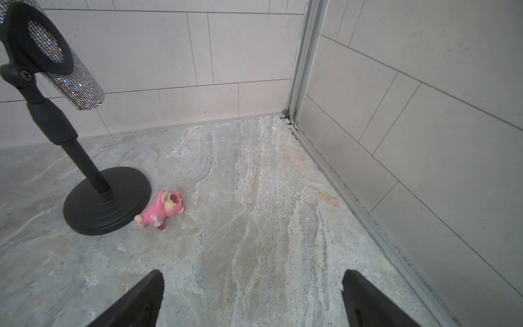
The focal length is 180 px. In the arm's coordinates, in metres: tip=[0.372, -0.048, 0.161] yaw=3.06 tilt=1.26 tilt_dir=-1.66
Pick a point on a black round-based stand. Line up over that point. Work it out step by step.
Black round-based stand: at (104, 203)
Where the gripper would land: below the image
Offset right in the image ≈ -0.210 m
Offset up in the image ≈ 0.135 m
Image right, in the arm's axes = (cos(yaw), sin(yaw)) = (cos(3.06), sin(3.06)) = (-0.997, 0.082)
Image up, in the arm's axes = (-sin(yaw), cos(yaw)) = (-0.082, -0.997)
Move = offset right × image right + offset up × image up = -0.210 × (-0.997, 0.082) + 0.135 × (-0.082, -0.997) = (0.198, -0.152) m
Target = tip + move = (0.372, -0.048) + (0.198, -0.152) = (0.570, -0.200) m
Distance to move = √(0.198² + (-0.152)²) = 0.250 m
Lined up before moving (within 0.02 m)? 0.250 ≥ 0.02, so no
